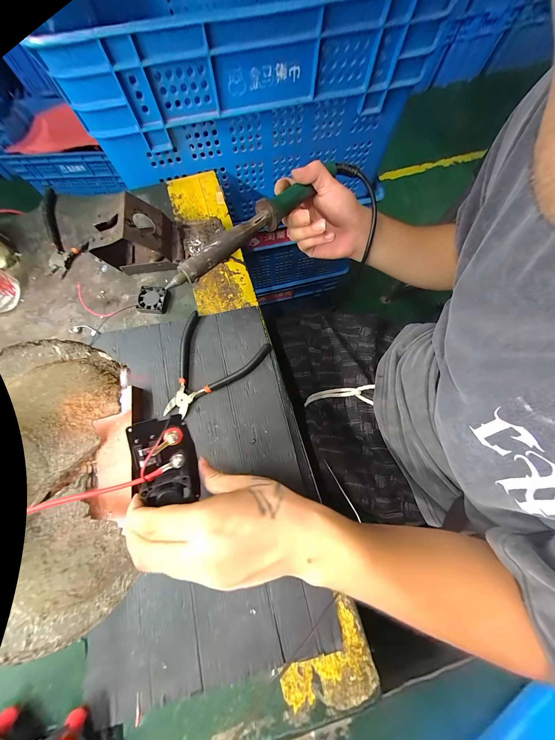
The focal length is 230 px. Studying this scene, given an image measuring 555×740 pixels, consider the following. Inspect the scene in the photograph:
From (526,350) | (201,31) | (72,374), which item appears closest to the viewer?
(526,350)

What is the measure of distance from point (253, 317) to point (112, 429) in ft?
0.76

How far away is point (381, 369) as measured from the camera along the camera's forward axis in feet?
1.31

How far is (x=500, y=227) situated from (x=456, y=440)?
0.21m

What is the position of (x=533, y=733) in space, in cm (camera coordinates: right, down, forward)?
(23.4, 33.3, 21.3)

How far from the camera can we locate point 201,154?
420 mm

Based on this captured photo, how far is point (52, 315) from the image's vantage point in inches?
13.83

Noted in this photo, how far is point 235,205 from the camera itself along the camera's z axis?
0.53 metres

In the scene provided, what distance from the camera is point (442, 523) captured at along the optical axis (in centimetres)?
34.0

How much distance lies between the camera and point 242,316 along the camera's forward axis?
1.141 ft

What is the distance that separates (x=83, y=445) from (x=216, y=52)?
0.52 metres

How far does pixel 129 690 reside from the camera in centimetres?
22.8

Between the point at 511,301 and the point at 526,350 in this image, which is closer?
the point at 526,350

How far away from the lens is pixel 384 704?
234mm

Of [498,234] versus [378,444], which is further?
[378,444]

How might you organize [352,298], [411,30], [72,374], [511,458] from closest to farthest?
[511,458] → [72,374] → [411,30] → [352,298]

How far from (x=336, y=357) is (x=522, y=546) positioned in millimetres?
311

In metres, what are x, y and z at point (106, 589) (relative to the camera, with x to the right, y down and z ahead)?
(-0.134, 0.173, 0.183)

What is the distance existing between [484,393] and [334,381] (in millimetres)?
235

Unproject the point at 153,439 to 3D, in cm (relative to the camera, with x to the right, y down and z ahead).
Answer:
(-11.4, 6.4, 21.4)

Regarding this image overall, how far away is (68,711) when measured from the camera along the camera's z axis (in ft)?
0.73

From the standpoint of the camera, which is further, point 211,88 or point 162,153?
point 162,153

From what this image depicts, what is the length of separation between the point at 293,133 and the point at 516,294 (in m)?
0.47
